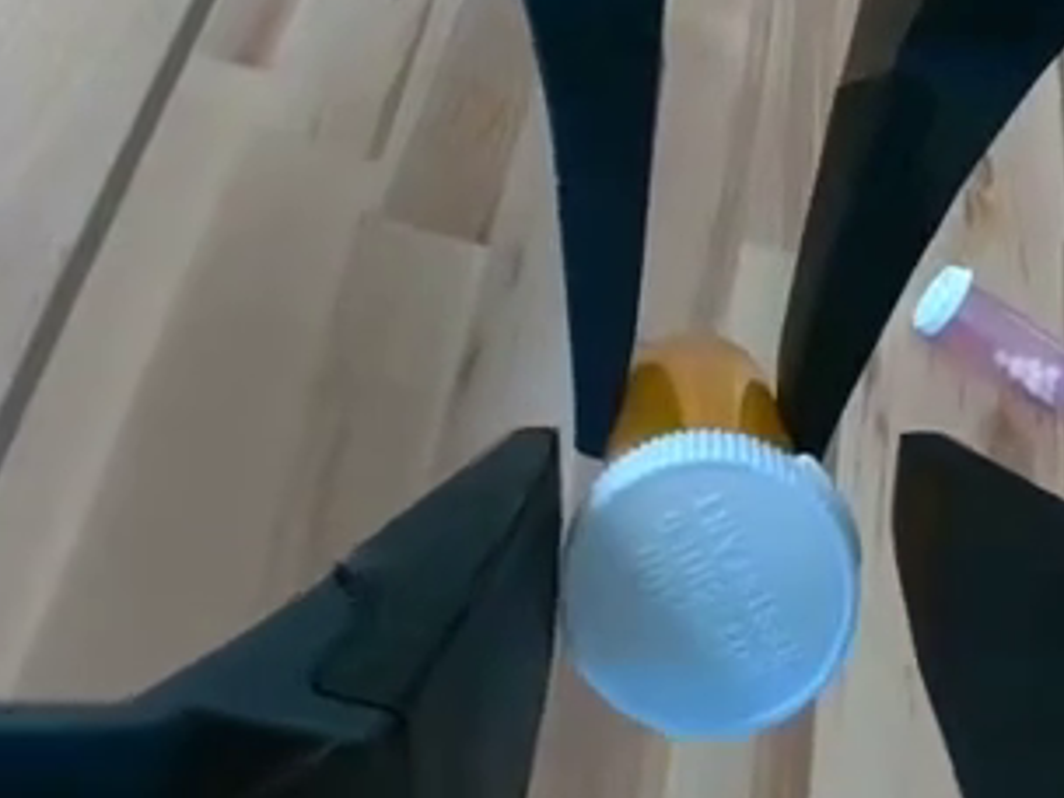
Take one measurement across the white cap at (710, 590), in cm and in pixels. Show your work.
True span ~ 2.7 cm
Endpoints: (710, 432), (710, 740)
Span in the image = 740 - 432 = 308 px
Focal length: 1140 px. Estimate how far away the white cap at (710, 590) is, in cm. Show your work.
Depth = focal length * true span / span in the image = 1140 * 2.7 / 308 = 10.0 cm
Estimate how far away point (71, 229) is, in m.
0.201
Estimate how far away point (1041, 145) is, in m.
0.478
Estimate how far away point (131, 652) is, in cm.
30.7
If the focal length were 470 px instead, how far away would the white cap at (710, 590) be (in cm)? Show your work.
Depth = focal length * true span / span in the image = 470 * 2.7 / 308 = 4.1 cm
